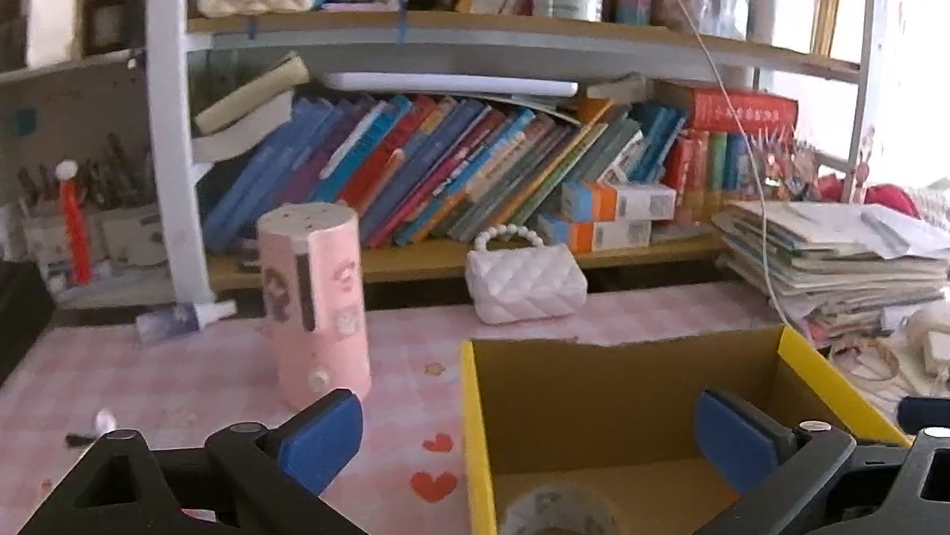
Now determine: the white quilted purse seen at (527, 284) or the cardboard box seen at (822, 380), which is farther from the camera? The white quilted purse, it's more distant.
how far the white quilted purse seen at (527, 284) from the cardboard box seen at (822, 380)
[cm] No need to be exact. It comes to 34 centimetres.
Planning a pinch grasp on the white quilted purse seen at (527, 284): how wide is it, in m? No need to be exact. 0.13 metres
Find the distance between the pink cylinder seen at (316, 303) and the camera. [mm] 413 millimetres, roughly.
